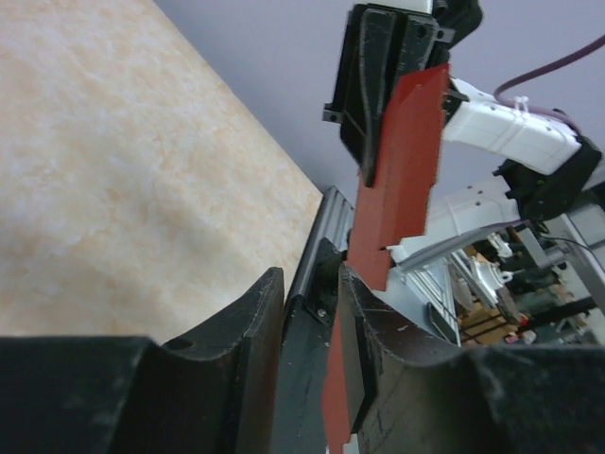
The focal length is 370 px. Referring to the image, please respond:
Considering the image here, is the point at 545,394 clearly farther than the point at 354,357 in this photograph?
No

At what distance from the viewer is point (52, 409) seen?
0.101ft

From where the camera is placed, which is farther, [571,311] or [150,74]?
[571,311]

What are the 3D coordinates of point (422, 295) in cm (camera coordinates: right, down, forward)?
(31.5, 18.7, 101.2)

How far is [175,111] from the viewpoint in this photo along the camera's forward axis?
1.950 ft

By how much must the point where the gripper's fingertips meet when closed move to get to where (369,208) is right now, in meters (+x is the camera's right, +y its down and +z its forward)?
(0.040, -0.032, 0.099)

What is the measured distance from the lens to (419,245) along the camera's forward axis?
567 millimetres

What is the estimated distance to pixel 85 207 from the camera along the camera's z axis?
396 millimetres

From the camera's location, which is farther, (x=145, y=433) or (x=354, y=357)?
(x=354, y=357)

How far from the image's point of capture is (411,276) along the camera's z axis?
3.367ft

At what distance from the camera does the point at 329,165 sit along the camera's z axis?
2.934ft

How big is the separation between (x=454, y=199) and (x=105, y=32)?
582mm

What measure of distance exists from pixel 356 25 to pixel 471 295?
5.449ft

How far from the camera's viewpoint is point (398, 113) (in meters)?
0.208

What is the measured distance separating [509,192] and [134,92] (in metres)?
0.556

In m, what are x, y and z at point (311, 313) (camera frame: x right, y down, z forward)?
(0.007, 0.139, 0.598)

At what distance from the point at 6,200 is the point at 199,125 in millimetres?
337

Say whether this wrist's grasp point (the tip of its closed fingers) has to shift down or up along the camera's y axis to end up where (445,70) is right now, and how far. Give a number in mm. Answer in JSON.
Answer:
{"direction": "up", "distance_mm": 102}

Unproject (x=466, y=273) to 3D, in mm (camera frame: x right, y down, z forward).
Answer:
(624, 181, 1441)

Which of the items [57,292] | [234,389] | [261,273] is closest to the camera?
[234,389]

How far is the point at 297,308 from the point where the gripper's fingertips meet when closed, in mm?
446

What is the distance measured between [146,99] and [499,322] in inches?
113.72

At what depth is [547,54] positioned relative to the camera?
26.80 inches

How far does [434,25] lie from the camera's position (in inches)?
10.04

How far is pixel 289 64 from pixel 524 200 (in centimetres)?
53.1

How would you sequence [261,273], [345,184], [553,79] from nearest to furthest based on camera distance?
[261,273] → [553,79] → [345,184]

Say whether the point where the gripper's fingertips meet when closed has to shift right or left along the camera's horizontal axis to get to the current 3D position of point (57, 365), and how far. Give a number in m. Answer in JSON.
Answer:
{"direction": "left", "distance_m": 0.024}
